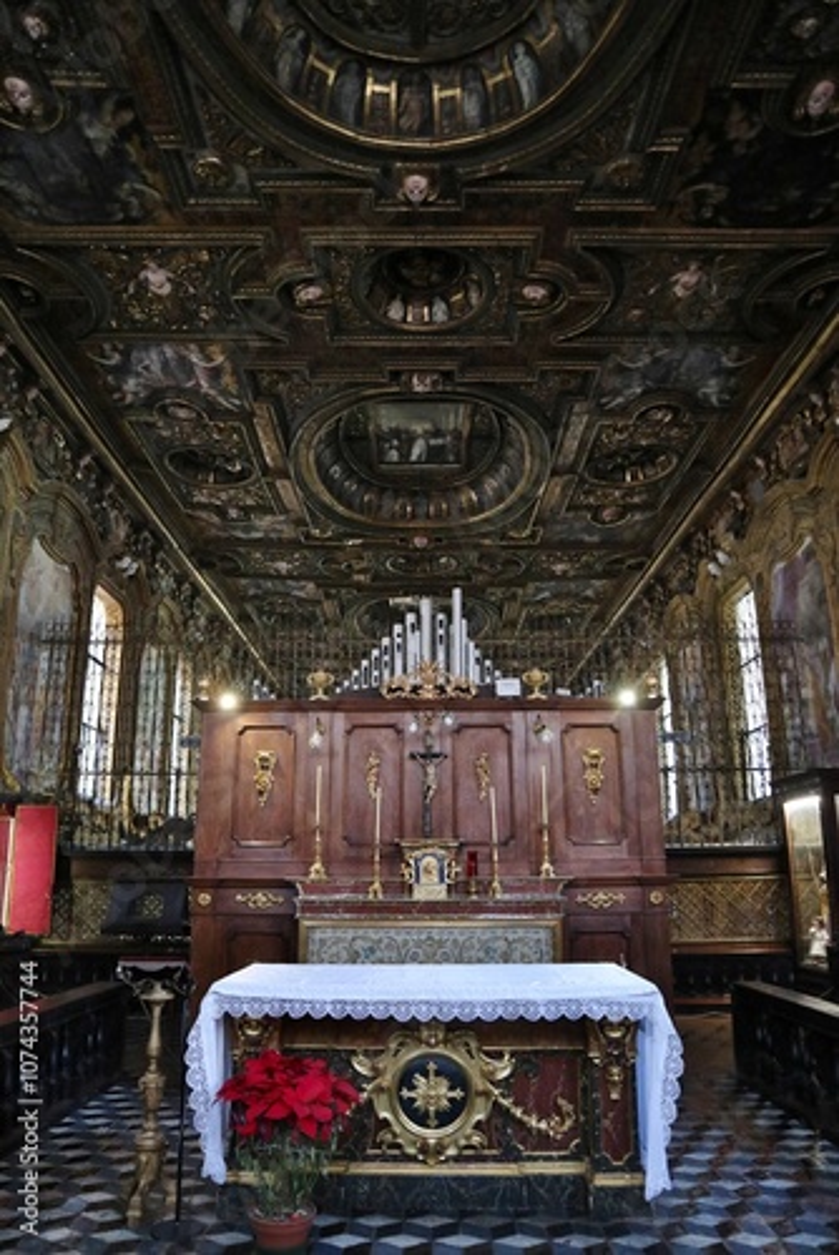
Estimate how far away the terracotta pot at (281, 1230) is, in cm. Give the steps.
Endpoints: (250, 1223), (313, 1223)
True size ≈ 28.0 cm
Size in the image = 313 − 250 = 63 px
Focal length ≈ 900 px
Depth = focal length × true size / size in the image = 900 × 28.0 / 63 = 400.0 cm
